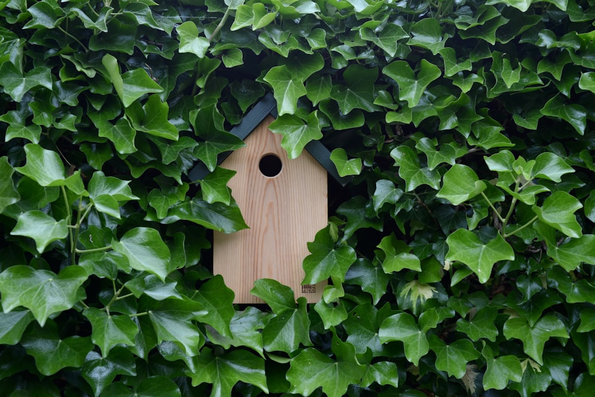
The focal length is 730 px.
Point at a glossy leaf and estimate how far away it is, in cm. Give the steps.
Pixel: (478, 252)
Edge pixels: (446, 243), (513, 259)
Span in the image = sqrt((513 - 446)^2 + (259 - 243)^2) = 69 px
Physical span: about 8.4 cm
Distance from the camera = focal length * physical span / span in the image = 730 * 8.4 / 69 = 88.9 cm
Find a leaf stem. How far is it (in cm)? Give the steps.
Pixel: (520, 227)
Edge pixels: (504, 237), (538, 217)
Span in the image = sqrt((538 - 504)^2 + (237 - 217)^2) = 39 px
Physical span: about 5.0 cm
Distance from the camera = focal length * physical span / span in the image = 730 * 5.0 / 39 = 93.6 cm
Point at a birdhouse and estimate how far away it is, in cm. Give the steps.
Pixel: (272, 208)
Edge pixels: (261, 302), (273, 97)
Span in the image = sqrt((273 - 261)^2 + (302 - 97)^2) = 205 px
Physical span: about 27.5 cm
Distance from the camera = focal length * physical span / span in the image = 730 * 27.5 / 205 = 97.9 cm
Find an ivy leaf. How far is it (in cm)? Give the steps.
Pixel: (208, 215)
Edge pixels: (169, 210), (245, 222)
Span in the image = sqrt((245 - 169)^2 + (222 - 210)^2) = 77 px
Physical span: about 10.0 cm
Distance from the camera = focal length * physical span / span in the image = 730 * 10.0 / 77 = 94.8 cm
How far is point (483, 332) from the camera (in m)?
0.96
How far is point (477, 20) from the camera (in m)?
0.99
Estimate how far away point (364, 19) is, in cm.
101.0
